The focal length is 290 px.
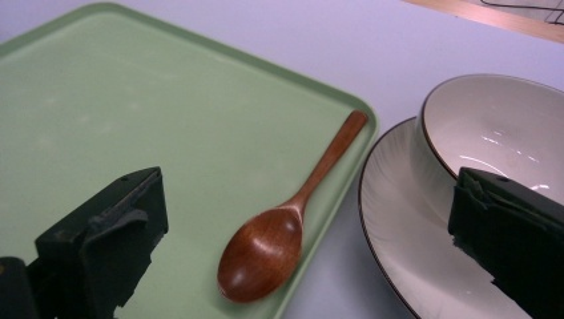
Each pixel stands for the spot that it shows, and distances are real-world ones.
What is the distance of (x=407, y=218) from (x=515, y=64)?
25.8 centimetres

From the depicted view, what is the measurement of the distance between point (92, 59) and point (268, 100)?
19.7 cm

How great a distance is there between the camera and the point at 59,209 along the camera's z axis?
0.202m

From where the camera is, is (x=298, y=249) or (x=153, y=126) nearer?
(x=298, y=249)

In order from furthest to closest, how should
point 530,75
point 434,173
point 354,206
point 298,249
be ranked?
point 530,75 > point 354,206 > point 298,249 > point 434,173

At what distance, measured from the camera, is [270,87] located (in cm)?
28.4

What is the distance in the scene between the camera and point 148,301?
16.9cm

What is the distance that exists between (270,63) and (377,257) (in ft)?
0.693

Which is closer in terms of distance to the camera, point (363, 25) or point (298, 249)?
point (298, 249)

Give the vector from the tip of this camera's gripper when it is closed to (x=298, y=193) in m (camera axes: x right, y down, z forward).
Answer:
(0.003, 0.017, 0.091)

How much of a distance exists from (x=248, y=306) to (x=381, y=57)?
0.285 m

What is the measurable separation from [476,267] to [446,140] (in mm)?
84

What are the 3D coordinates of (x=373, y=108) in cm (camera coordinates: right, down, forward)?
(8.0, -4.5, 25.4)

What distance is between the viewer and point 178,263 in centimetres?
18.2

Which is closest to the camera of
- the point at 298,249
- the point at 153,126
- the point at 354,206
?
the point at 298,249

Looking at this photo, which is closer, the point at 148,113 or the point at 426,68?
the point at 148,113

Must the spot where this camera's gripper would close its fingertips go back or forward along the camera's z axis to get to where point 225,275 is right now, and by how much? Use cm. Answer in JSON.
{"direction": "forward", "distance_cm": 5.1}

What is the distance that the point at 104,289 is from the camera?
61mm

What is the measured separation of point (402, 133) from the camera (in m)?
0.220

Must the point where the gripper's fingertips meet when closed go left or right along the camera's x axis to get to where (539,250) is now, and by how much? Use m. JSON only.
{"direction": "right", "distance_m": 0.048}

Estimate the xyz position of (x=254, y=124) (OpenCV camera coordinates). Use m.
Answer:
(-0.023, -0.031, 0.255)

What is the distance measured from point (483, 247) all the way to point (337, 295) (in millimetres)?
119

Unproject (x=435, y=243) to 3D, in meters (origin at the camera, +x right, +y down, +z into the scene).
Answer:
(0.102, 0.056, 0.190)

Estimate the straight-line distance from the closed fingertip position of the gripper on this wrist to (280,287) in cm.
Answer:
9.3

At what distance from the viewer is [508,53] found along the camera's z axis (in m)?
0.333

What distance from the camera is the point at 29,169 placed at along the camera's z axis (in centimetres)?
22.2

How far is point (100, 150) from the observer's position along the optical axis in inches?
9.21
